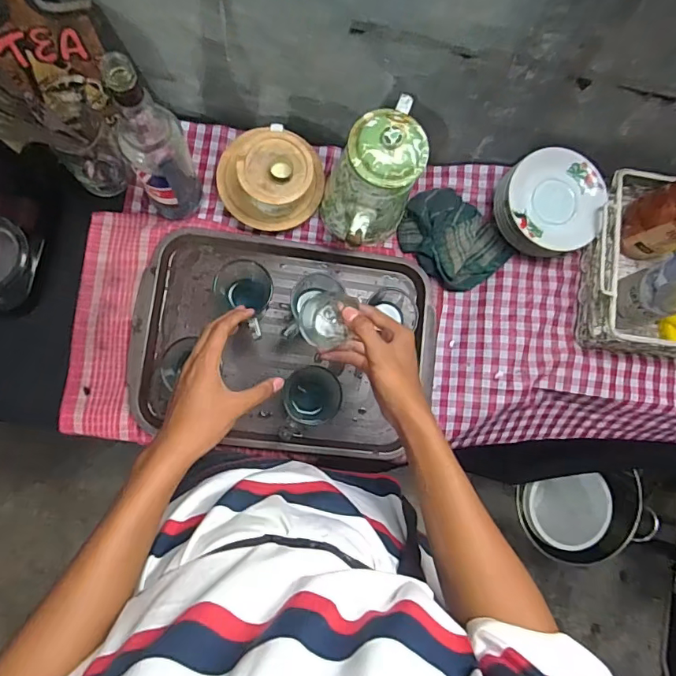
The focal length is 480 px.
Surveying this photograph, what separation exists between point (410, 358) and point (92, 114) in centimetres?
54.9

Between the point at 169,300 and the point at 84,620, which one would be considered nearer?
the point at 84,620

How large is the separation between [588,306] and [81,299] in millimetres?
753

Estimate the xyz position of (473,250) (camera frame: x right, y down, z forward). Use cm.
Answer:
(21.3, -13.6, 75.6)

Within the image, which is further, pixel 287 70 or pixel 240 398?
pixel 287 70

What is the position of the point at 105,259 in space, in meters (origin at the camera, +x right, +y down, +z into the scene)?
(-0.342, -0.115, 0.711)

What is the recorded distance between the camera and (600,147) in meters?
0.68

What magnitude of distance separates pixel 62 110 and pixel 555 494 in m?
1.45

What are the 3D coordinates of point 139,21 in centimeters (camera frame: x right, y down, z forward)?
(-23.8, -37.9, 57.9)

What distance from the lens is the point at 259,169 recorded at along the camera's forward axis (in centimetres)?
64.2

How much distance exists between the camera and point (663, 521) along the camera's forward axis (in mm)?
1194

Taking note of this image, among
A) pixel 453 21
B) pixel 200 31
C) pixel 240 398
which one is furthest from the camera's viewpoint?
pixel 200 31

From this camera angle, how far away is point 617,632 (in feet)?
4.99

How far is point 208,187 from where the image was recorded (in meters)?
0.73

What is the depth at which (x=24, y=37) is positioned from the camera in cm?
56.3

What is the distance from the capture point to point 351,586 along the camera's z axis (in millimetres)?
328

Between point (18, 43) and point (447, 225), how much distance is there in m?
0.60

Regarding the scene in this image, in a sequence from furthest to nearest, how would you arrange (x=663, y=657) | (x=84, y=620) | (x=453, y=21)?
(x=663, y=657)
(x=453, y=21)
(x=84, y=620)

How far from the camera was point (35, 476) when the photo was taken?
1.31 m

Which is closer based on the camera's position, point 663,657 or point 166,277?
point 166,277

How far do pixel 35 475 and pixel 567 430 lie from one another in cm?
132.9

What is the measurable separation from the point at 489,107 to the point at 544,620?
600 millimetres

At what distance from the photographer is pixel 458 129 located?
0.71 metres
